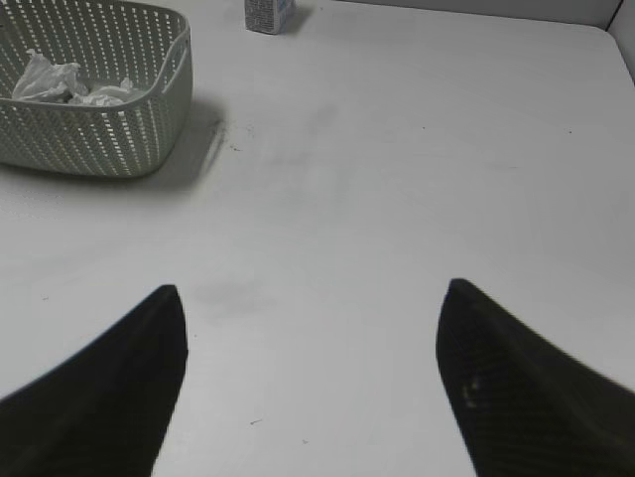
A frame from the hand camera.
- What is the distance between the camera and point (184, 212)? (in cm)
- Roughly 39.9 cm from the viewpoint.
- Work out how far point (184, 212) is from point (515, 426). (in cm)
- I'd say 35.0 cm.
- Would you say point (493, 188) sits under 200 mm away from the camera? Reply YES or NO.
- NO
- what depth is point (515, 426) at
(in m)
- Somewhere near 0.083 m.
